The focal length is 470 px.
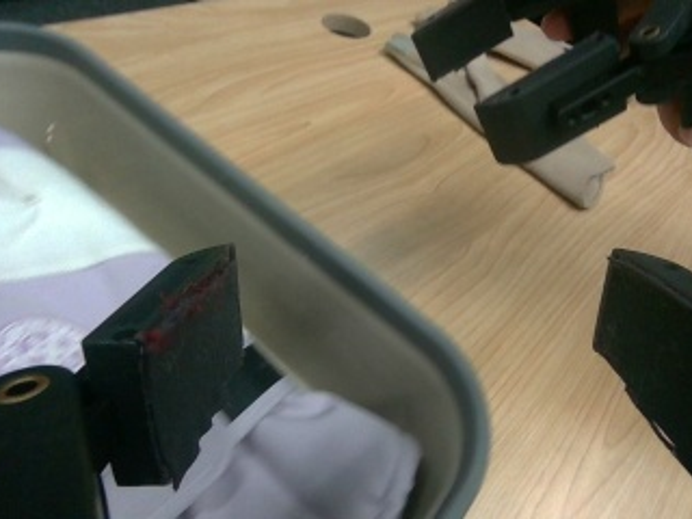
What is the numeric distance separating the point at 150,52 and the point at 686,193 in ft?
1.53

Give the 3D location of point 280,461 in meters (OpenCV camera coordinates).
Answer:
(-0.020, 0.061, 0.142)

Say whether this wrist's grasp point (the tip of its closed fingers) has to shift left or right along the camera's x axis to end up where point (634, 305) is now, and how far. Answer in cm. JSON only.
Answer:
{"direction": "right", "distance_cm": 3.7}

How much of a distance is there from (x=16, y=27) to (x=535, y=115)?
222 mm

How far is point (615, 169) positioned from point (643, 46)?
0.32 m

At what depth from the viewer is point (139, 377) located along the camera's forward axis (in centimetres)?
6.5

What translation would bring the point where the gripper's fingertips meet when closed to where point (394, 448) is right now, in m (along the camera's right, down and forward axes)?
(-0.001, 0.053, 0.036)

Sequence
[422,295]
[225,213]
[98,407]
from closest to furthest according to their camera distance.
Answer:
[98,407] < [225,213] < [422,295]

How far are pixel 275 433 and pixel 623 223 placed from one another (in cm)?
32.6

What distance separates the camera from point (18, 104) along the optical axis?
231 mm

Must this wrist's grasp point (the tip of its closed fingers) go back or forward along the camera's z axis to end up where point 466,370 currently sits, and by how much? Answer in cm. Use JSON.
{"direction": "forward", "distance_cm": 2.8}

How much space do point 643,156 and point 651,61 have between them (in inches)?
14.24

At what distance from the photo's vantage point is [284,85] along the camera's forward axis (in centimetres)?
38.4

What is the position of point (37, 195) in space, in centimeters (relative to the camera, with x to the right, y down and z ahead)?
(-11.0, -2.3, 17.4)

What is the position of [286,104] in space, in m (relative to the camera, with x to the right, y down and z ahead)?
(-0.046, -0.120, 0.368)

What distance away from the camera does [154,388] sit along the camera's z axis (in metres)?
0.07

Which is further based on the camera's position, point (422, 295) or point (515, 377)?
point (422, 295)

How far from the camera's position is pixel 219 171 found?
0.18 metres

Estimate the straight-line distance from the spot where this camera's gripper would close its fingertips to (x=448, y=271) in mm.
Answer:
183

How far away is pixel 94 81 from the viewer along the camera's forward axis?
21.6 centimetres

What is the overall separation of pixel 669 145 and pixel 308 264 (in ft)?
1.47

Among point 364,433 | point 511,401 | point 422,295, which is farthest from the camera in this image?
point 422,295

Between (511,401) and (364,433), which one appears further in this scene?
(511,401)

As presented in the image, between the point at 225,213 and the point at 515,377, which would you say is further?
the point at 515,377

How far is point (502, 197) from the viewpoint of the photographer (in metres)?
0.34

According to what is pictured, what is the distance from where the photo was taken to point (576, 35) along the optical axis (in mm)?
180

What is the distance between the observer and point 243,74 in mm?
384
